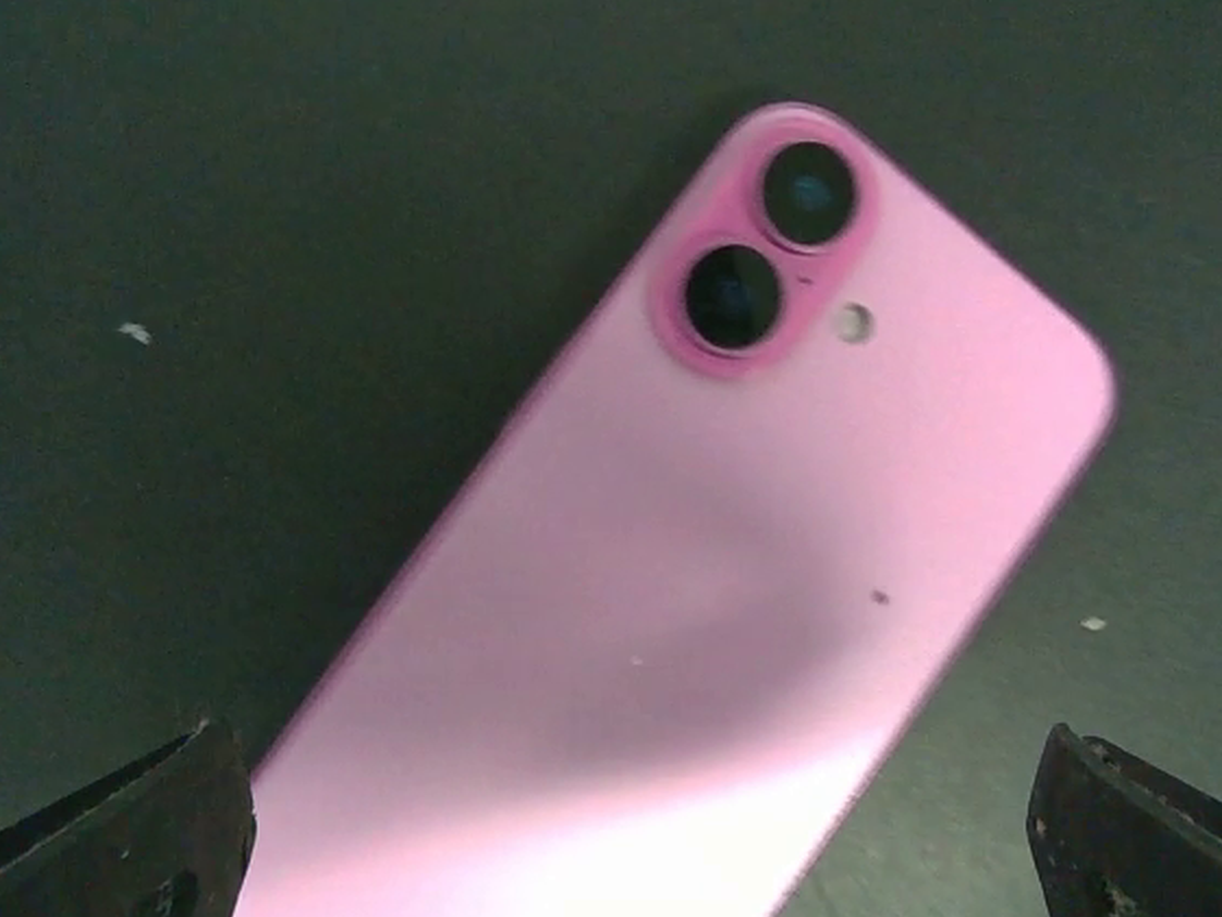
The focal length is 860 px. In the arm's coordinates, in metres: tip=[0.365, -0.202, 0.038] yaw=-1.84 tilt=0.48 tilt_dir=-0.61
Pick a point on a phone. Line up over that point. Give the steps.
Phone: at (606, 715)
Going straight down, the gripper lands at: (615, 730)
Gap right in the image ≈ -0.002 m
Gap up in the image ≈ 0.003 m
Image right, in the arm's axes = (cos(yaw), sin(yaw)) = (cos(-1.84), sin(-1.84)) = (-0.266, -0.964)
Image up, in the arm's axes = (-sin(yaw), cos(yaw)) = (0.964, -0.266)
Move = gap right × image right + gap up × image up = -0.002 × (-0.266, -0.964) + 0.003 × (0.964, -0.266) = (0.003, 0.001) m
Target = tip + move = (0.365, -0.202) + (0.003, 0.001) = (0.368, -0.201) m
Length of the move = √(0.003² + 0.001²) = 0.003 m
Lined up before the move (within 0.02 m)? 0.003 < 0.02, so yes
